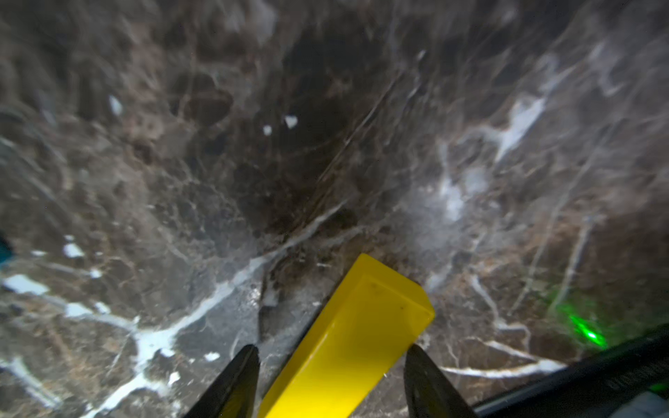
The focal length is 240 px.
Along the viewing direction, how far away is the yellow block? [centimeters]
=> 7.9
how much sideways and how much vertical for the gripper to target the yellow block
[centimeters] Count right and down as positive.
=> (1.5, -2.5)
